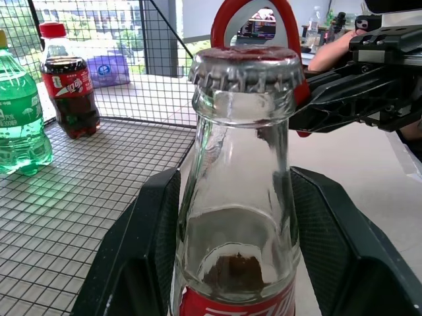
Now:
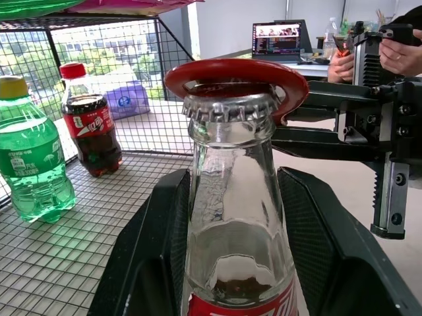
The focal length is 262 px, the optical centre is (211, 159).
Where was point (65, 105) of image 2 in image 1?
[44, 65]
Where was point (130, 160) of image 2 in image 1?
[108, 125]
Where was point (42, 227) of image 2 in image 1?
[19, 179]
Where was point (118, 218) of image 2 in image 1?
[94, 174]
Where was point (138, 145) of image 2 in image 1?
[116, 112]
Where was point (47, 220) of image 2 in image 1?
[25, 173]
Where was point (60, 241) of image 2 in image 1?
[37, 191]
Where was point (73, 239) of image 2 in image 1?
[50, 190]
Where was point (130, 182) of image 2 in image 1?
[107, 144]
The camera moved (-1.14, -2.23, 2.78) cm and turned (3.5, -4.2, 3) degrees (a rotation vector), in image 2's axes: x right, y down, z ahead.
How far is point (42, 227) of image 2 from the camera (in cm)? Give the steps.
In image 1: (19, 179)
Lens distortion: small
Corrected for the turn = (19, 179) rotated by (-3.5, 4.2, -3) degrees = (47, 203)
Disparity in y = 203 - 227 = -24 px
Pixels from centre = 203 - 159 = 44 px
Depth = (focal length × move down - pixels from centre × move ahead) / disparity = (262 × (-2.23) - 44 × 2.78) / (-24) = (-584.26 - 122.32) / (-24) = -706.58 / (-24) = 29.4 cm
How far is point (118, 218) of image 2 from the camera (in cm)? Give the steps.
In image 1: (94, 174)
Lens distortion: small
Corrected for the turn = (94, 174) rotated by (-3.5, 4.2, -3) degrees = (117, 195)
Disparity in y = 195 - 218 = -23 px
Pixels from centre = 195 - 159 = 36 px
Depth = (focal length × move down - pixels from centre × move ahead) / disparity = (262 × (-2.23) - 36 × 2.78) / (-23) = (-584.26 - 100.08) / (-23) = -684.34 / (-23) = 29.8 cm
